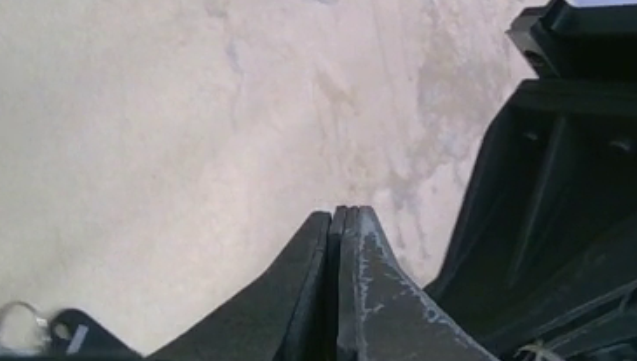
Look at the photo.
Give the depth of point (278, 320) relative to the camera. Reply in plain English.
9.2 cm.

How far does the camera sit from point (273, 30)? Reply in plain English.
Approximately 38.2 cm.

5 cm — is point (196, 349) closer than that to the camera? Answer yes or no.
no

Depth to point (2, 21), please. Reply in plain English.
I'd estimate 28.0 cm.

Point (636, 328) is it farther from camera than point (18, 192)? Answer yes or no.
no

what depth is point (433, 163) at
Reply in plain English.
It's 45.6 cm away.

